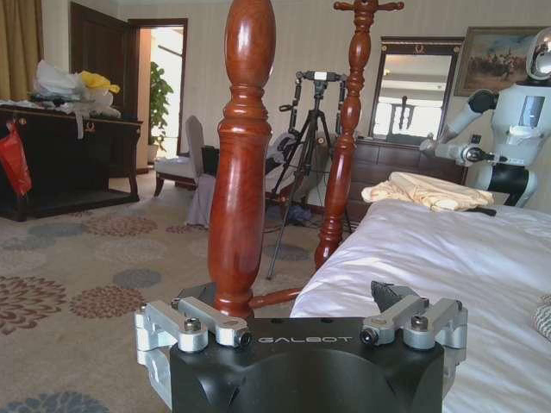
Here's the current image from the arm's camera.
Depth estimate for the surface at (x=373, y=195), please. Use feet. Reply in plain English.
The surface at (x=373, y=195) sits about 4.8 feet away.
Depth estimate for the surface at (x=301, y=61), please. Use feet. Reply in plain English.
The surface at (x=301, y=61) sits about 12.3 feet away.
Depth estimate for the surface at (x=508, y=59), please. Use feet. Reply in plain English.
The surface at (x=508, y=59) sits about 10.0 feet away.
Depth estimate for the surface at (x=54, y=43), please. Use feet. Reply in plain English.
The surface at (x=54, y=43) sits about 13.1 feet away.
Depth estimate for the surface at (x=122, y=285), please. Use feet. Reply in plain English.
The surface at (x=122, y=285) sits about 5.5 feet away.
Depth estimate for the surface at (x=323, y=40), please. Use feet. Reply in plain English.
The surface at (x=323, y=40) sits about 11.9 feet away.
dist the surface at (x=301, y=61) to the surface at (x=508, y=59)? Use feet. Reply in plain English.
Best guess: 6.4 feet.
